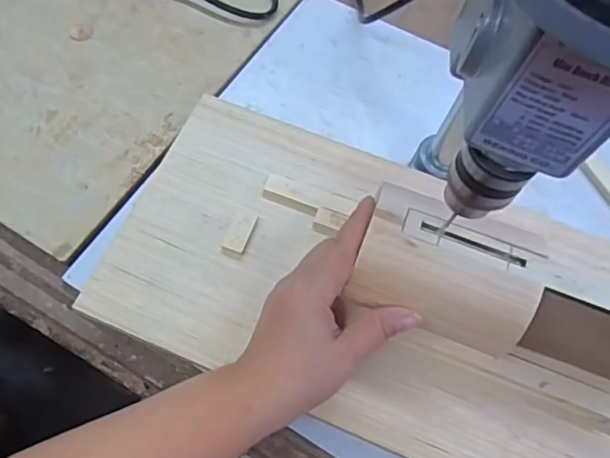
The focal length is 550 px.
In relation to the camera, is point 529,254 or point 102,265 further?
point 102,265

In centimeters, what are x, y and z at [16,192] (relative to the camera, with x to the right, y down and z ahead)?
(-23.2, -3.0, 41.8)

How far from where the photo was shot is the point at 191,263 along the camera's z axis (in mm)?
386

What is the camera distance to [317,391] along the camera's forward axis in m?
0.306

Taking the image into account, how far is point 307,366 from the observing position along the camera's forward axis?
303 millimetres

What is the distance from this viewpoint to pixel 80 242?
407 millimetres

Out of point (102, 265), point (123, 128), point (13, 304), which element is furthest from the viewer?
point (123, 128)

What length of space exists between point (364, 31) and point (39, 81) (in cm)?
31.5

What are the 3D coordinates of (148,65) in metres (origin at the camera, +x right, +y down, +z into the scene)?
(-0.146, -0.152, 0.498)

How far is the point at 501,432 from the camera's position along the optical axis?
36.3 centimetres

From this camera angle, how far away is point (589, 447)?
36.5 centimetres

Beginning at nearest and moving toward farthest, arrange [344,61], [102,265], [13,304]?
[102,265]
[13,304]
[344,61]

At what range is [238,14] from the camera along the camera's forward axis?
0.548 metres

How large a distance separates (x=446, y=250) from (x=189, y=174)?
0.201 m

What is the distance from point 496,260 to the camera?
32.6cm

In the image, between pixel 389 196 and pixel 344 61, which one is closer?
pixel 389 196

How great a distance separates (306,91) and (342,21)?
0.099m

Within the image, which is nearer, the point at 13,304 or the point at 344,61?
the point at 13,304

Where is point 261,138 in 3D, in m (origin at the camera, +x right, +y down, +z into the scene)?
(-0.036, -0.073, 0.444)

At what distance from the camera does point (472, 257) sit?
32.4cm

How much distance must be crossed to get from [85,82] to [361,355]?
34.4 cm

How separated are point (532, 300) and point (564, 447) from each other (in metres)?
0.112

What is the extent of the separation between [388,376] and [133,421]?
17.1 cm
